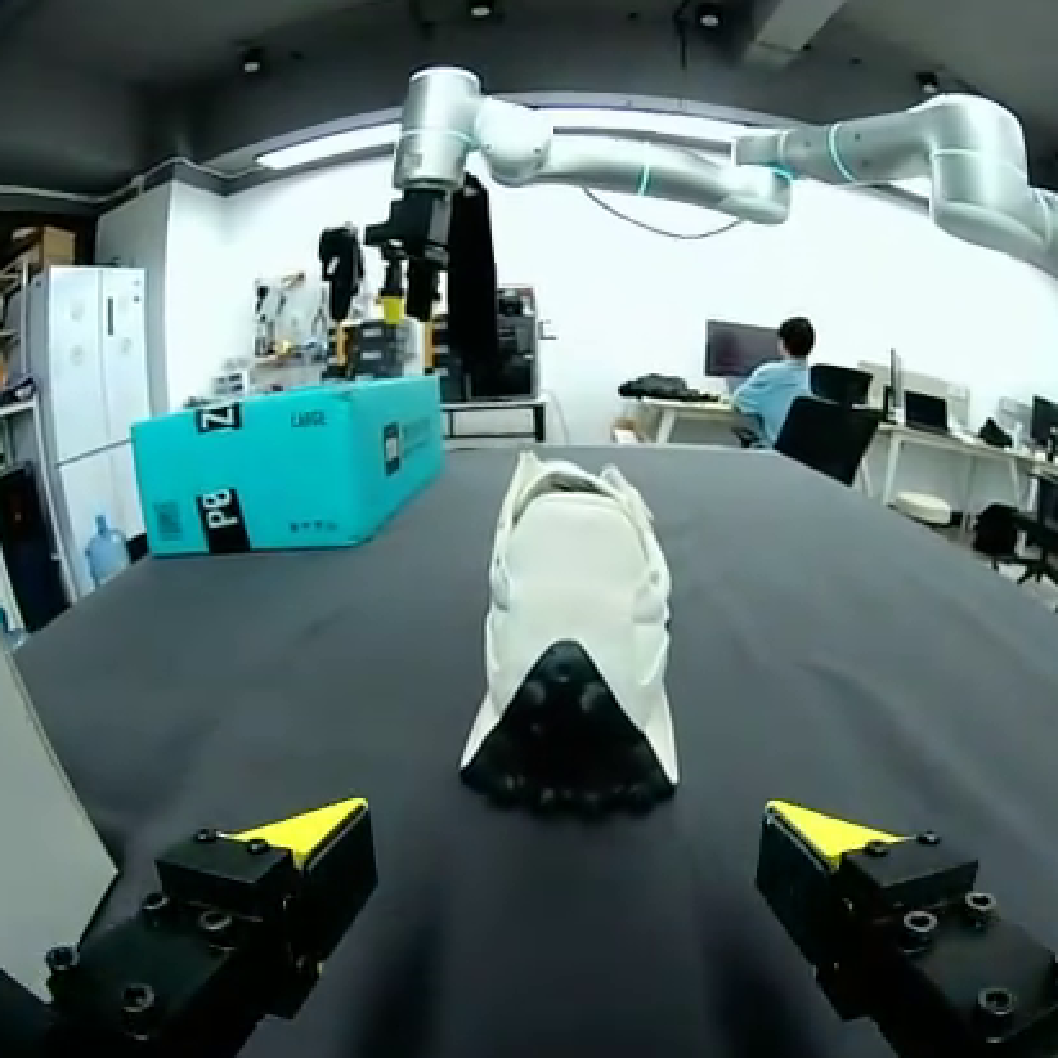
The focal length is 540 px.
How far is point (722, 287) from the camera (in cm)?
285.2
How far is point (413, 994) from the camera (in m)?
0.129
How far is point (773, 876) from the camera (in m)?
0.104
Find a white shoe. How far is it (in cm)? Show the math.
Pixel: (570, 732)
Edge pixels: (487, 623), (667, 649)
Span in the image = √((667 − 487)² + (649 − 623)²) = 182 px
True span ≈ 6.6 cm
Distance = focal length × true span / span in the image = 540 × 6.6 / 182 = 19.6 cm
